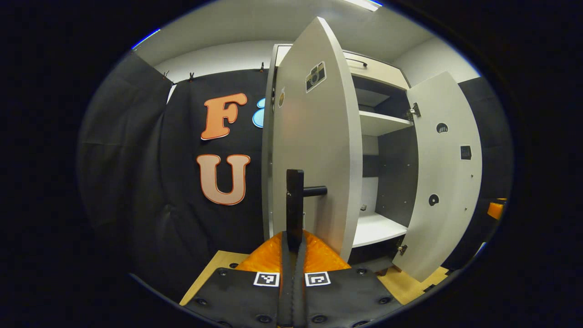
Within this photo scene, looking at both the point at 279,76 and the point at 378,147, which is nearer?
the point at 279,76

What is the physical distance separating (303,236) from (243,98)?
3.003 ft

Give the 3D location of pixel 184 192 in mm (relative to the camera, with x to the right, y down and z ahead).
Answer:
(-689, 197, 752)

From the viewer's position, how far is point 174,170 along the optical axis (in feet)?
2.38

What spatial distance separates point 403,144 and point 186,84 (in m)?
1.45

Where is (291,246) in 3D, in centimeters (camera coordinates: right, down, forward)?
(0.1, 8.2, 11.1)

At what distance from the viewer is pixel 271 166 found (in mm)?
351

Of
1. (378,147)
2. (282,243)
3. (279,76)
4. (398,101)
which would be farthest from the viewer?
(378,147)

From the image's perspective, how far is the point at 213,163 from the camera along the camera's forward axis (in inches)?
30.13

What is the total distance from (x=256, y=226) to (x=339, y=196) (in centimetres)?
82.1

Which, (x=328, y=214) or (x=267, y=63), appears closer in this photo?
(x=328, y=214)

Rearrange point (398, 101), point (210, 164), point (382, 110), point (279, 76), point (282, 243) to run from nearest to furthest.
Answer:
point (282, 243) < point (279, 76) < point (398, 101) < point (382, 110) < point (210, 164)

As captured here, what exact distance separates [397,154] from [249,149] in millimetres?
747

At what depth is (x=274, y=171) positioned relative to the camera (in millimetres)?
327

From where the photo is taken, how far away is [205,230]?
0.78 m

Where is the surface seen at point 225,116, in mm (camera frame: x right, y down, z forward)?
(-389, -339, 773)

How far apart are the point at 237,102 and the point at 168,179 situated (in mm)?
718

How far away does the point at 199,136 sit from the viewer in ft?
2.49

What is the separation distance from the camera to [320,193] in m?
0.13

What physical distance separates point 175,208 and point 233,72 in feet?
3.72

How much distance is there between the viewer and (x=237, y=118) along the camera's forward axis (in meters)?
0.78

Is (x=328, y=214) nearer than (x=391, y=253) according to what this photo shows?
Yes

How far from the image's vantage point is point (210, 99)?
0.77 meters
